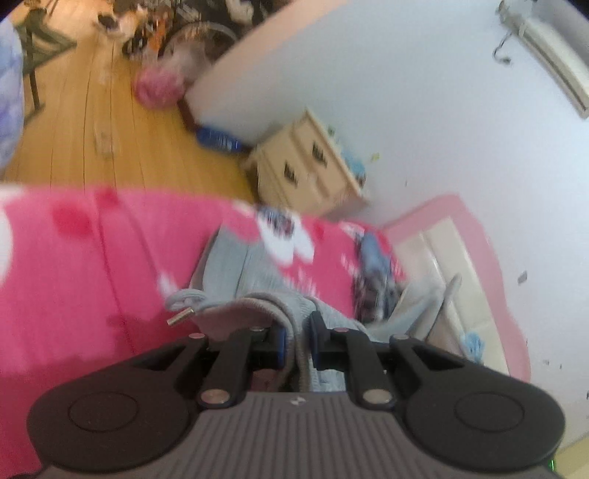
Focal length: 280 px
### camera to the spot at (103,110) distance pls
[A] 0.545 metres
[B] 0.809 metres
[B] 0.809 metres

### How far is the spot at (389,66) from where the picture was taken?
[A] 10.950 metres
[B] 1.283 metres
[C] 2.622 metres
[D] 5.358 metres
[B] 1.283 metres

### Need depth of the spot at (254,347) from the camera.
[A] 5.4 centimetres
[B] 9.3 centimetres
[B] 9.3 centimetres

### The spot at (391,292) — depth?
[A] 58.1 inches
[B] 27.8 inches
[B] 27.8 inches

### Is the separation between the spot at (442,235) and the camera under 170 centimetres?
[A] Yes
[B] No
[A] Yes

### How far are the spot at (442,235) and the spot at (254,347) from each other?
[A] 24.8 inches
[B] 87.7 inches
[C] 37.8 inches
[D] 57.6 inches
[D] 57.6 inches

